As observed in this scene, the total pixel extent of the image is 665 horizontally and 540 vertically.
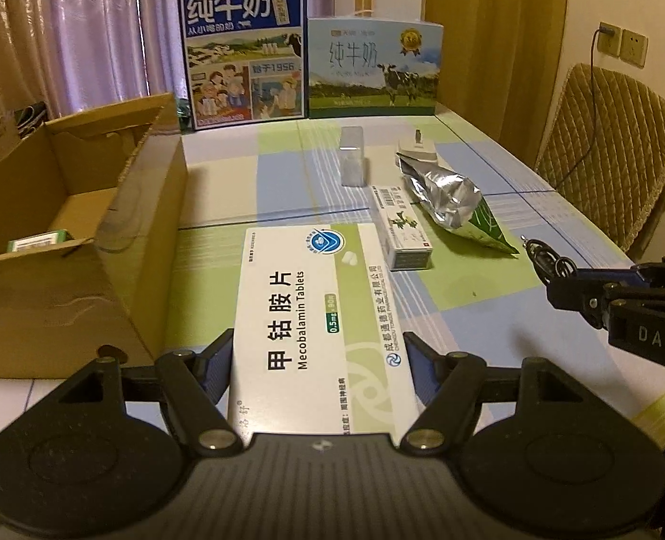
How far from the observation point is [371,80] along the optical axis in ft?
2.011

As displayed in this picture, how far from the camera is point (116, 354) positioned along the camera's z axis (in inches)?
8.52

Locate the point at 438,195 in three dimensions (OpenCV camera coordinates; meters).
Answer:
(0.124, -0.085, 0.393)

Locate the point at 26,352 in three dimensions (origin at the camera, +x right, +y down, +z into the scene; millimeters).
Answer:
(-235, 69, 193)

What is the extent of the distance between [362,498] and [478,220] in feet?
1.115

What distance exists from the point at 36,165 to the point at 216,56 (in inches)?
14.08

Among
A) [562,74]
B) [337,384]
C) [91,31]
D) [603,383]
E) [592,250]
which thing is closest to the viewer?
[337,384]

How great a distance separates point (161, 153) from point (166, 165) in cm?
2.2

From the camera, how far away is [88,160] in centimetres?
40.9

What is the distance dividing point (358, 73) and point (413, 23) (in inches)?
6.01

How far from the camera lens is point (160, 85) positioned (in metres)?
1.261

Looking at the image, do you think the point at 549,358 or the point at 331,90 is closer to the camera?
the point at 549,358

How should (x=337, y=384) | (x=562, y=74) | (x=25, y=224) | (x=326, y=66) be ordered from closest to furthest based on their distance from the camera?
1. (x=337, y=384)
2. (x=25, y=224)
3. (x=326, y=66)
4. (x=562, y=74)

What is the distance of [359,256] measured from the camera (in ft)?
0.551

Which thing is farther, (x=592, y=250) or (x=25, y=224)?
(x=592, y=250)

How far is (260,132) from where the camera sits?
596mm

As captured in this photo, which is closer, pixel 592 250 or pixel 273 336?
pixel 273 336

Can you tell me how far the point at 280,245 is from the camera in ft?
0.564

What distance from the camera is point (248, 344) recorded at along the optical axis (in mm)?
135

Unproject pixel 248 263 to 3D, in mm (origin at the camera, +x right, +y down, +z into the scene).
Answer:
(-39, -3, 164)

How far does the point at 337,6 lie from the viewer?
116.3 cm

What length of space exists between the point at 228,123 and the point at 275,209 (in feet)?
1.029

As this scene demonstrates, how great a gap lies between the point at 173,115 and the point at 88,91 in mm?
1334
